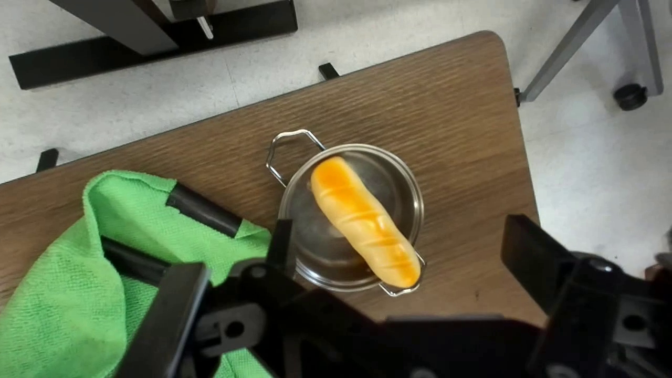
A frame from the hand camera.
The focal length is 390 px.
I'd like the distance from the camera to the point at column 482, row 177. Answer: It's 298mm away.
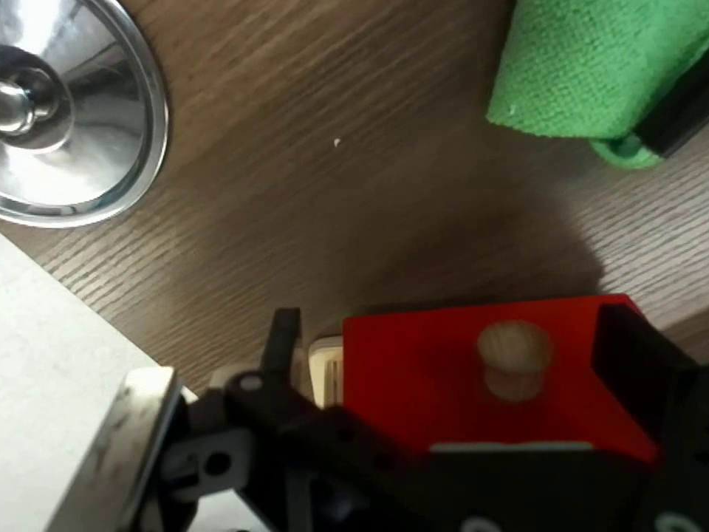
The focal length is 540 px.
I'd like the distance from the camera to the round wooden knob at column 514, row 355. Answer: It's 161mm away.
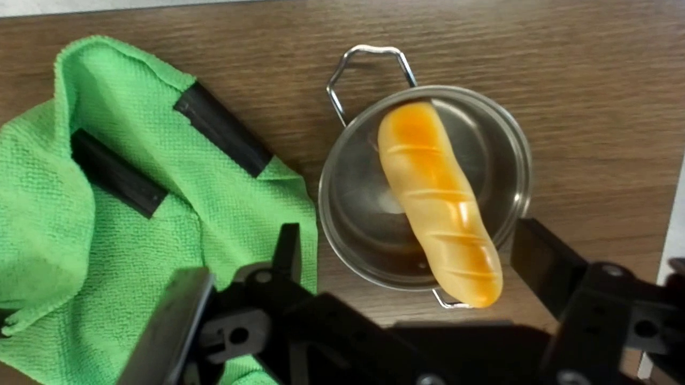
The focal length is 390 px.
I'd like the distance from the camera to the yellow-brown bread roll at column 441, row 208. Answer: It's 171mm away.
